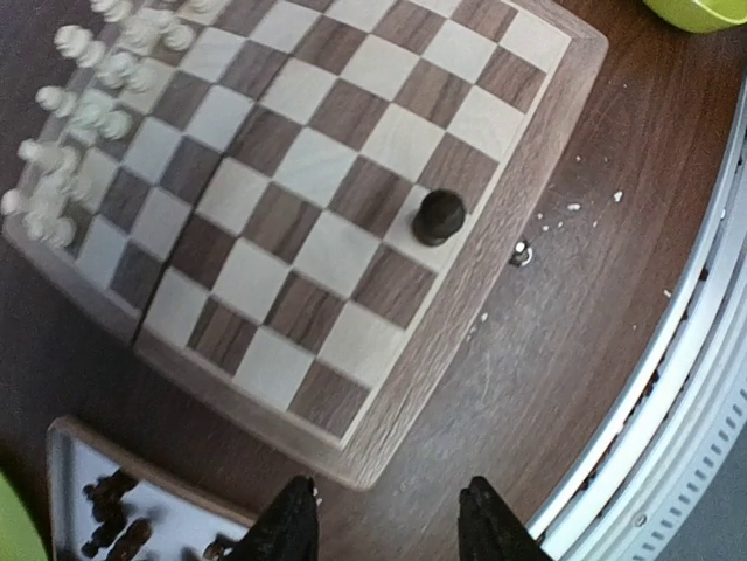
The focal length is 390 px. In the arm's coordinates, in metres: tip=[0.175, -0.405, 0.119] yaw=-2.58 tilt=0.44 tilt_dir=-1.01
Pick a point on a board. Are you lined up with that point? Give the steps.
Board: at (245, 246)
Where the gripper would land: (388, 407)
Gap right in the image ≈ -0.066 m
Gap up in the image ≈ 0.075 m
Image right, in the arm's axes = (cos(yaw), sin(yaw)) = (cos(-2.58), sin(-2.58)) = (-0.846, -0.533)
Image up, in the arm's axes = (-sin(yaw), cos(yaw)) = (0.533, -0.846)
Move = gap right × image right + gap up × image up = -0.066 × (-0.846, -0.533) + 0.075 × (0.533, -0.846) = (0.096, -0.028) m
Target = tip + move = (0.175, -0.405) + (0.096, -0.028) = (0.271, -0.433) m
Distance to move = √(0.096² + (-0.028)²) = 0.100 m
Lined up (within 0.02 m)? 0.100 ≥ 0.02, so no
